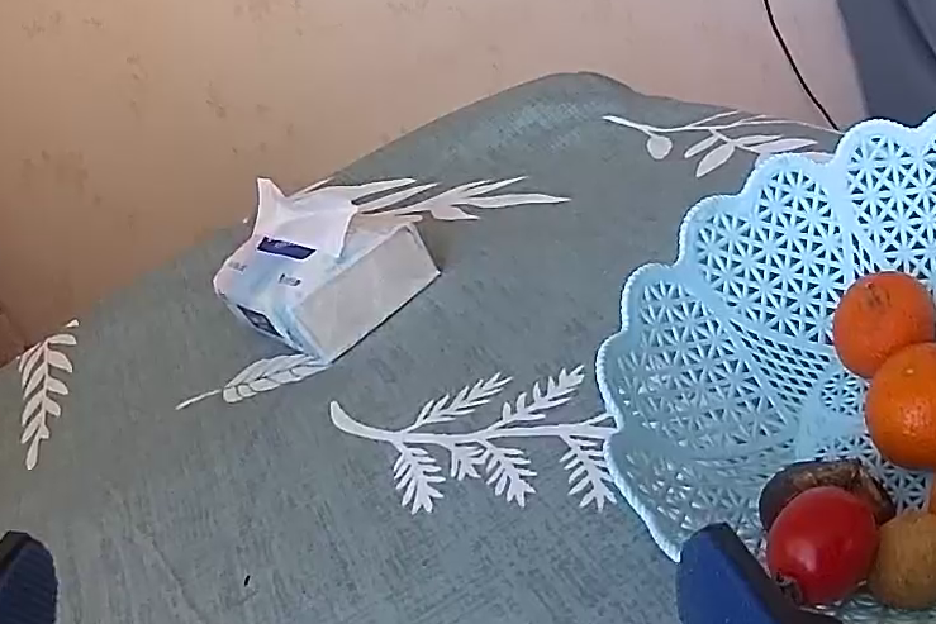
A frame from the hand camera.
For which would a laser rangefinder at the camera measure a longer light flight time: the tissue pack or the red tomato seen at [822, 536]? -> The tissue pack.
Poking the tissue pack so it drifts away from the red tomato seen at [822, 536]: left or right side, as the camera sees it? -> Right.
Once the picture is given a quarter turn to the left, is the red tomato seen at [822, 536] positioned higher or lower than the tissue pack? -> Higher.
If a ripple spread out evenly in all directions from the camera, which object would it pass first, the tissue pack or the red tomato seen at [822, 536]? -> The red tomato.
